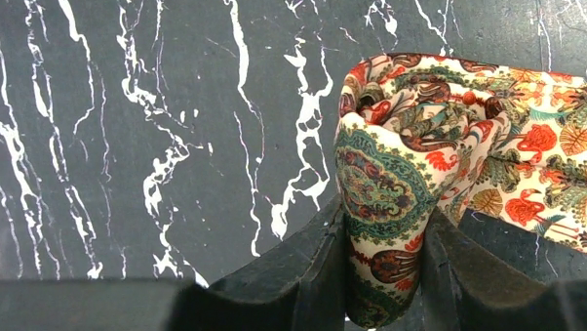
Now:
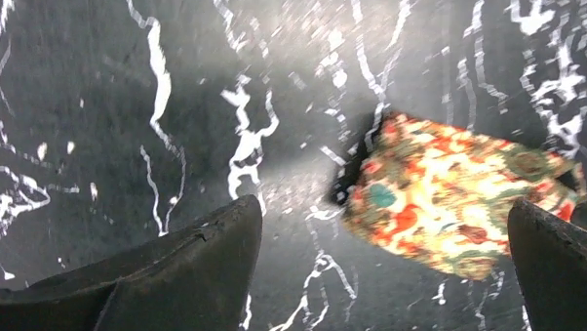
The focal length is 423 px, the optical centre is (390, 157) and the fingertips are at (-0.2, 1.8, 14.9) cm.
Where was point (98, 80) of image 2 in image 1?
[206, 57]
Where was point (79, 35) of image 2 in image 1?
[193, 23]
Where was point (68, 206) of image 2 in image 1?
[198, 159]
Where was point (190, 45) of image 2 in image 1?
[258, 15]
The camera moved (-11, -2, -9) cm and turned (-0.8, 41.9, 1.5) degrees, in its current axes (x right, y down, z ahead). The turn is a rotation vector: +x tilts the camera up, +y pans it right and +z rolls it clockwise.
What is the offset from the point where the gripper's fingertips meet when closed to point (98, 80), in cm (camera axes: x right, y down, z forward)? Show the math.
Same point in image 1: (206, 57)
Lens distortion: small
With the camera's turn undone = (206, 57) rotated by (0.8, -41.9, -1.5) degrees = (-549, -57)
Shift in x = -549 - 98 = -647 px
Pixels from centre = -549 - 390 = -939 px
Depth = (focal length * move right - pixels from centre * move ahead) / shift = (423 * (-11) - (-939) * (-9)) / (-647) = (-4653 - 8451) / (-647) = -13104 / (-647) = 20.3 cm
Right of the camera: about -14.2 cm
Down from the camera: about -3.7 cm
From the fingertips = (right, down, depth) - fingertips = (-14.2, -3.7, 20.3) - (-0.2, 1.8, 14.9) = (-14.0, -5.5, 5.4) cm
Would the fingertips close on that exact spot? no
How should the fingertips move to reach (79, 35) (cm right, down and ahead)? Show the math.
Same point in image 1: (193, 23)
Lens distortion: small
With the camera's turn undone = (193, 23) rotated by (0.8, -41.9, -1.5) degrees = (-622, -147)
Shift in x = -622 - 79 = -701 px
Pixels from centre = -622 - 390 = -1012 px
Depth = (focal length * move right - pixels from centre * move ahead) / shift = (423 * (-11) - (-1012) * (-9)) / (-701) = (-4653 - 9108) / (-701) = -13761 / (-701) = 19.6 cm
Right of the camera: about -14.6 cm
Down from the camera: about -5.8 cm
From the fingertips = (right, down, depth) - fingertips = (-14.6, -5.8, 19.6) - (-0.2, 1.8, 14.9) = (-14.4, -7.6, 4.7) cm
Would the fingertips close on that exact spot? no
